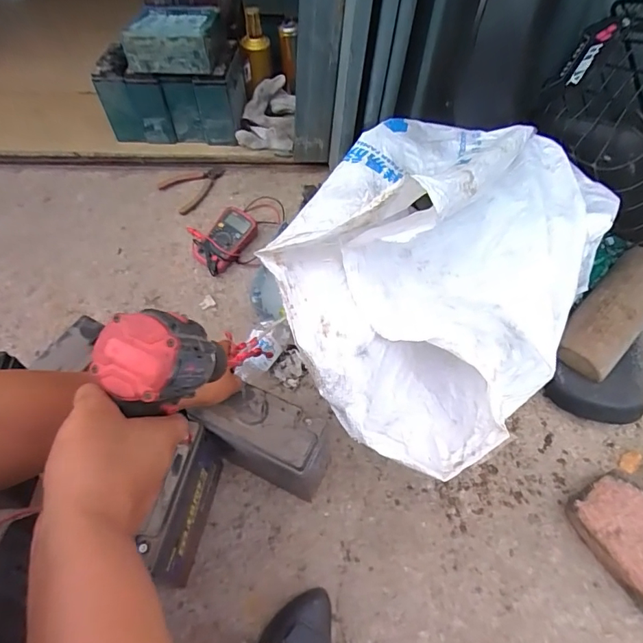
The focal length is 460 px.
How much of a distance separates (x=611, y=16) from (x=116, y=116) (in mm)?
991

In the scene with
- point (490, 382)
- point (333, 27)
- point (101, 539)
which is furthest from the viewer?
point (333, 27)

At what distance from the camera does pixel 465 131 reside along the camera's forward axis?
2.258ft

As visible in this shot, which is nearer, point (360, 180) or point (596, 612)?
point (360, 180)

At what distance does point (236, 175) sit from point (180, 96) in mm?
192

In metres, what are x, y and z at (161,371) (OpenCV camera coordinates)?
(-0.104, 0.032, 0.297)

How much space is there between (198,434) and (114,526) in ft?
1.19

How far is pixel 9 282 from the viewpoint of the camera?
0.93 meters

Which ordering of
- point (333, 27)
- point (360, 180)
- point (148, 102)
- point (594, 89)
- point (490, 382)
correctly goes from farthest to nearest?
point (148, 102) > point (333, 27) > point (594, 89) > point (360, 180) > point (490, 382)

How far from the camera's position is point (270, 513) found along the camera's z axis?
0.68m

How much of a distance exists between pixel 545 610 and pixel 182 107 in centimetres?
111.0

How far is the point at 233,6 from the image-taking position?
109.5 centimetres

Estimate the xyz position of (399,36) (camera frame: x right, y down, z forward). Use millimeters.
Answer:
(123, -445, 716)

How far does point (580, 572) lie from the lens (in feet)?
2.06

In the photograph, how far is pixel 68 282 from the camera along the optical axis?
92.1 centimetres

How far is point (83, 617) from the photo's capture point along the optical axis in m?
0.20

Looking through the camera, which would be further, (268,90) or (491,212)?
(268,90)

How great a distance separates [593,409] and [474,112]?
1.614 ft

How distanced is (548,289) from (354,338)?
0.25m

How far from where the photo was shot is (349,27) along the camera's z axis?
754mm

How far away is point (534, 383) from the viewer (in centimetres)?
47.7

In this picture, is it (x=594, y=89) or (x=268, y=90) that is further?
(x=268, y=90)

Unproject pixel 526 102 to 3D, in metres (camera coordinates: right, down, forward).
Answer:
(0.321, -0.343, 0.717)
